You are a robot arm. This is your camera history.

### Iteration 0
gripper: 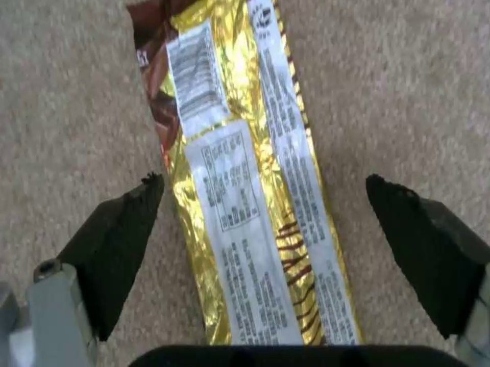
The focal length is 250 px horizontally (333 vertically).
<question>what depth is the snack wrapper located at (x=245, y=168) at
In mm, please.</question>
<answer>approx. 128 mm</answer>
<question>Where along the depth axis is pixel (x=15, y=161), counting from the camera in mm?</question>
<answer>approx. 135 mm</answer>
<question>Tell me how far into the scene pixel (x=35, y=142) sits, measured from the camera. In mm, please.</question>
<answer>approx. 135 mm</answer>
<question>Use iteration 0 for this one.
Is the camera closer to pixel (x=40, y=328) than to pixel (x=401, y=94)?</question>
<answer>yes</answer>

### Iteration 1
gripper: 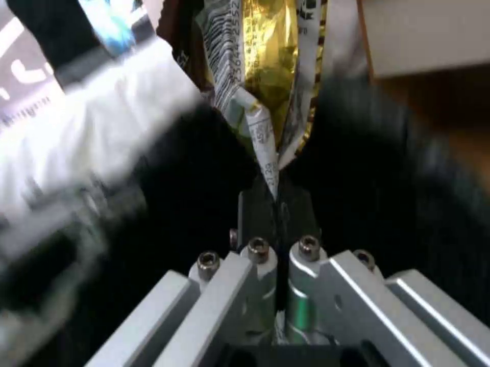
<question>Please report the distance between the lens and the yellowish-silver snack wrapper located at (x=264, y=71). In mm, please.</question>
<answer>approx. 109 mm</answer>
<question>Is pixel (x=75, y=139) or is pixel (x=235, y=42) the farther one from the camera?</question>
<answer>pixel (x=75, y=139)</answer>

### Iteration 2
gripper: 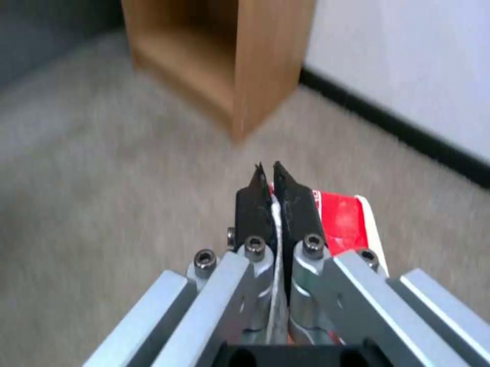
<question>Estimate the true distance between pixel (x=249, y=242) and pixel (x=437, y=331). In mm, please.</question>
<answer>approx. 58 mm</answer>
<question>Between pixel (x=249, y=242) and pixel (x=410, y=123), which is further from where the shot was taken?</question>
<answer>pixel (x=410, y=123)</answer>
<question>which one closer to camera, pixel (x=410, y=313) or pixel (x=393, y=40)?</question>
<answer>pixel (x=410, y=313)</answer>
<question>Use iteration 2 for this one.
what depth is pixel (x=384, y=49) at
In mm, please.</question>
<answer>approx. 565 mm</answer>
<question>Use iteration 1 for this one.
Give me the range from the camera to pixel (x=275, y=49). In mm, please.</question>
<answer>approx. 108 mm</answer>
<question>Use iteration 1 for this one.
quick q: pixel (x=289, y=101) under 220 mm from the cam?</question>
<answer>yes</answer>
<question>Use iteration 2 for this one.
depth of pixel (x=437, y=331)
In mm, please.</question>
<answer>approx. 64 mm</answer>
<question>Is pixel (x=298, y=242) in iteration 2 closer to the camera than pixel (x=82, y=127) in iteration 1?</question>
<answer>yes</answer>
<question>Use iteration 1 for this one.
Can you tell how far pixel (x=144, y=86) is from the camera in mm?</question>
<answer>approx. 476 mm</answer>
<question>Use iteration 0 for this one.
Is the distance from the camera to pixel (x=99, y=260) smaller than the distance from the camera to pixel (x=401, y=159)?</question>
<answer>yes</answer>
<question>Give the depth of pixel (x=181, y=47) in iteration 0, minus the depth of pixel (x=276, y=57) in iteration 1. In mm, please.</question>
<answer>25 mm</answer>
